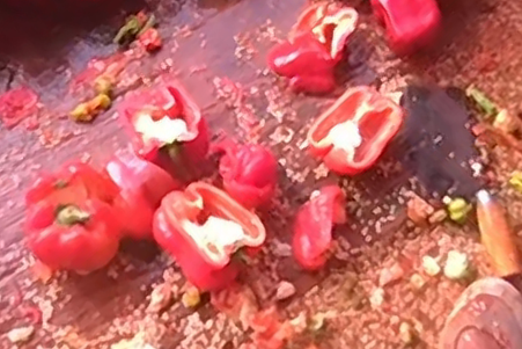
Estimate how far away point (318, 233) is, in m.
0.791
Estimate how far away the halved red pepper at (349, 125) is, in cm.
87.7
